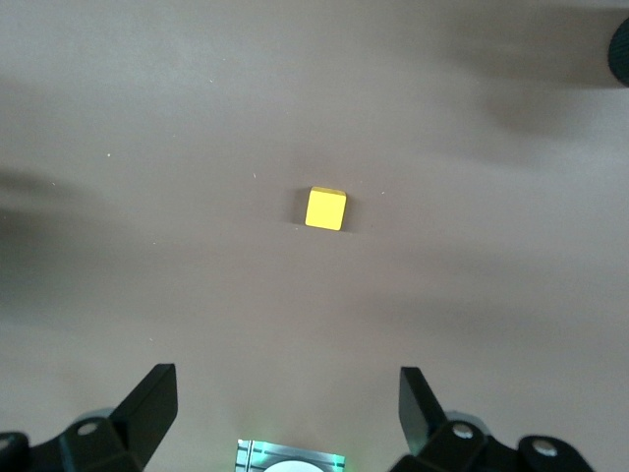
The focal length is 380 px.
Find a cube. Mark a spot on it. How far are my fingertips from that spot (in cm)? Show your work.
Where the fingertips would meet: pixel (291, 376), depth ≈ 16.4 cm
Cube: pixel (325, 207), depth ≈ 52.5 cm
Ahead = object depth − fingertip depth = 52.5 − 16.4 = 36.1 cm
Right of the fingertips ≈ 2.3 cm
Down from the fingertips ≈ -10.0 cm
Total distance = √(ahead² + right² + down²) = √(36.1² + 2.3² + (-10.0)²) = 37.5 cm
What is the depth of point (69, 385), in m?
0.675
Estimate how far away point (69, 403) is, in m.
0.684
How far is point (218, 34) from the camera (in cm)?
51.8
